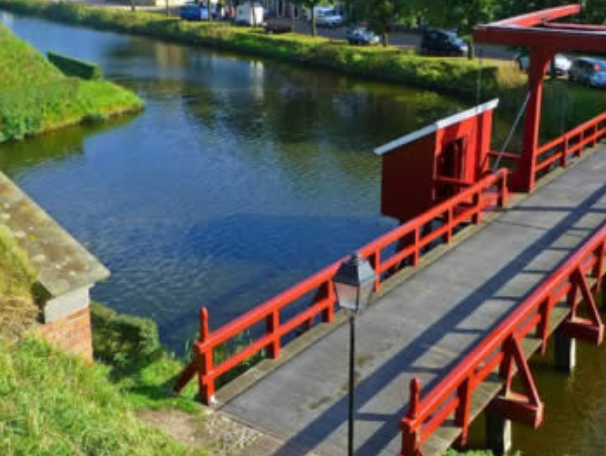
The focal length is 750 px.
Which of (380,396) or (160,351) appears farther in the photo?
(160,351)

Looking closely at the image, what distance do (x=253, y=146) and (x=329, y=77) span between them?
17784 millimetres

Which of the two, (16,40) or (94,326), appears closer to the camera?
(94,326)

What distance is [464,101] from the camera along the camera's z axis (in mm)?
39679

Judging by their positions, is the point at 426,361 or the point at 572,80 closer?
the point at 426,361

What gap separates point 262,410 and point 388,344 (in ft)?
8.75

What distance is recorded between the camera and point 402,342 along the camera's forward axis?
40.8ft

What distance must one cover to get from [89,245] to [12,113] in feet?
51.5

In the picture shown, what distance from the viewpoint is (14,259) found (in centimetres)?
1006

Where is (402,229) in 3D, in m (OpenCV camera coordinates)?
(1.93, 0.01, 14.75)

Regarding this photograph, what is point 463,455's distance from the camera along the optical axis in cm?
1046

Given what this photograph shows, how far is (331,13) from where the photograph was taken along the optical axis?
221ft

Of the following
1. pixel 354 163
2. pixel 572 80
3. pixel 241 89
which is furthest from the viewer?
pixel 241 89

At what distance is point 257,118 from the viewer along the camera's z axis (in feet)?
121

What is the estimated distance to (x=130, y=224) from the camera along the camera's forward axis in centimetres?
2267

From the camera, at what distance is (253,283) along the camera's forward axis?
60.9ft

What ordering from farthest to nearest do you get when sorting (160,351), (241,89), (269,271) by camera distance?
(241,89), (269,271), (160,351)

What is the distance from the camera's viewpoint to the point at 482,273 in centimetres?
1497

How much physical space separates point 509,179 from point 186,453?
1481 cm

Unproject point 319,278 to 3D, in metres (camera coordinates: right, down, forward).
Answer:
(0.26, 0.80, 12.40)

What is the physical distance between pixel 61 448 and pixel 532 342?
804 centimetres

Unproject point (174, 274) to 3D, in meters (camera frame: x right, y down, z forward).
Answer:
(-3.27, 1.16, 19.09)

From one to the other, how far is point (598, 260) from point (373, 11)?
36012 mm
